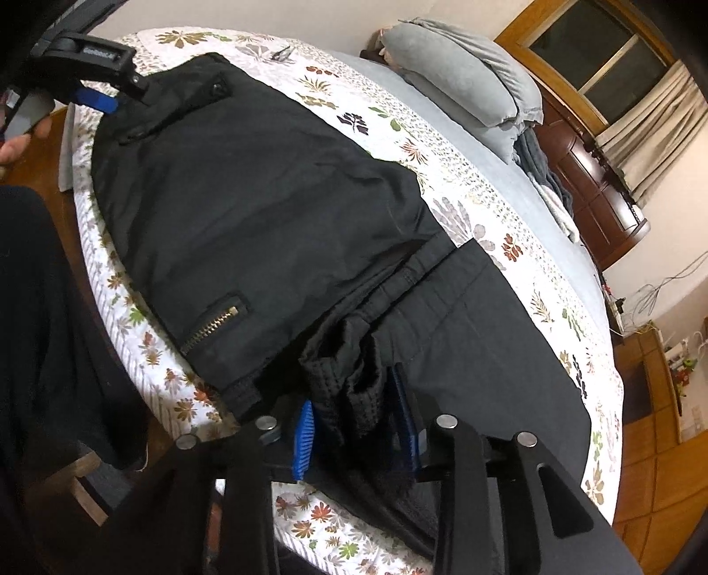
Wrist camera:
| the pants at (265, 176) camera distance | 6.6 in |
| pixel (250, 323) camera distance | 5.2 in |
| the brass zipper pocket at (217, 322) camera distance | 4.9 in |
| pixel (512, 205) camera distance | 25.6 in |
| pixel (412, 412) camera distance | 3.1 in |
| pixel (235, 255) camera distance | 5.5 in |
